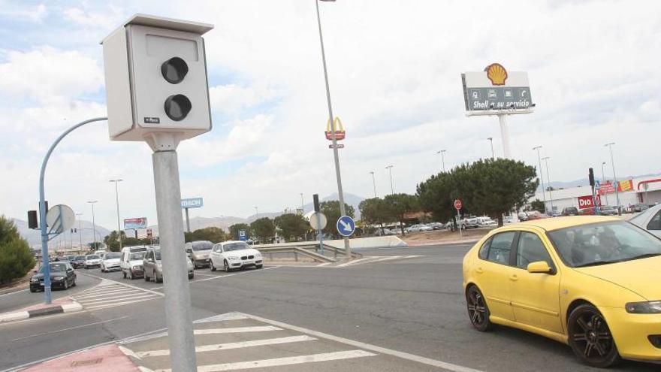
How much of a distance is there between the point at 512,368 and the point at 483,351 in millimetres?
839

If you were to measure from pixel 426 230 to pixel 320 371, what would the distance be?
73727 mm

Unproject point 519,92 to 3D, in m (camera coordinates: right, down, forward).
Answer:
(20.60, -10.24, 59.50)

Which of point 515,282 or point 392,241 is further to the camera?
point 392,241

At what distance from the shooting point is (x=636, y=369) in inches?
213

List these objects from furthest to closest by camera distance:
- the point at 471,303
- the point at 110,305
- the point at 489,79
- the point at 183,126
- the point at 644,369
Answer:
the point at 489,79
the point at 110,305
the point at 471,303
the point at 644,369
the point at 183,126

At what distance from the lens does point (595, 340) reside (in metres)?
5.56

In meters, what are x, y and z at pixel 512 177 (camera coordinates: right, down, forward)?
(14.84, -0.67, 44.47)

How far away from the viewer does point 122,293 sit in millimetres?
21734

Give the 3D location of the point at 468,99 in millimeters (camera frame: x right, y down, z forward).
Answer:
(14217, -8910, 56281)

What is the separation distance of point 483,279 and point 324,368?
2.58 meters

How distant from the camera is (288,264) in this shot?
98.1 feet

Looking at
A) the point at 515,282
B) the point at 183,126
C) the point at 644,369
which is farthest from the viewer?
the point at 515,282

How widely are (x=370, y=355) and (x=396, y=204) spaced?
71.1 meters

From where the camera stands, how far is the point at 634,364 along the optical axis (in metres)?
5.56

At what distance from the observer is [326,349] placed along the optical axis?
7727mm

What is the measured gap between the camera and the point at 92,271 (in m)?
52.3

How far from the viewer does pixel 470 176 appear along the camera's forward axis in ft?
158

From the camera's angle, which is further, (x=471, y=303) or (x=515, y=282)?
(x=471, y=303)

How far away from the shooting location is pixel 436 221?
56344 mm

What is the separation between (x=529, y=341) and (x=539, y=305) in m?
0.95

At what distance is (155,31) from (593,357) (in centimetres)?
518
